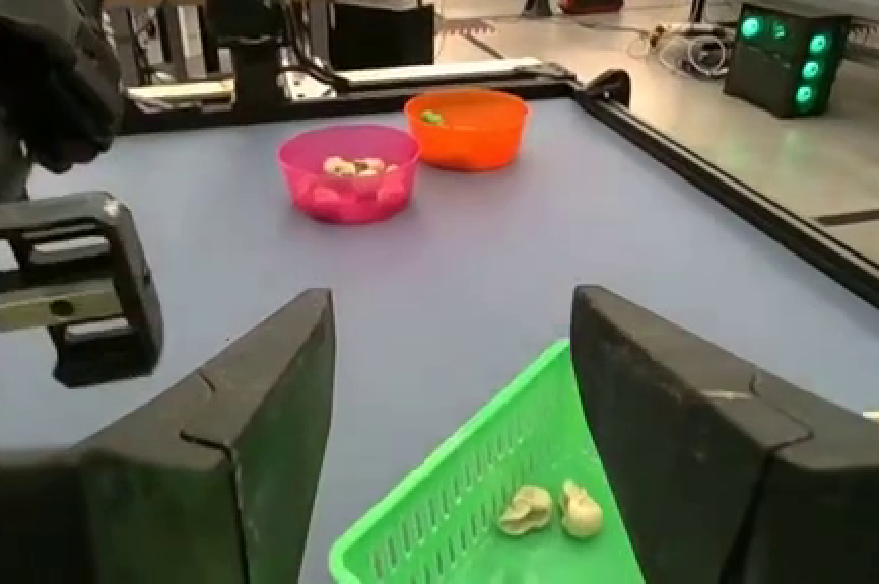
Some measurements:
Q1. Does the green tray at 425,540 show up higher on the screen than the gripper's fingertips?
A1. no

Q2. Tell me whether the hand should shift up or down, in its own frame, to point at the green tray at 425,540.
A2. down

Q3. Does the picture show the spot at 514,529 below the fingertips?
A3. yes

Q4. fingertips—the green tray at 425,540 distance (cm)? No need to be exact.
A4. about 16 cm

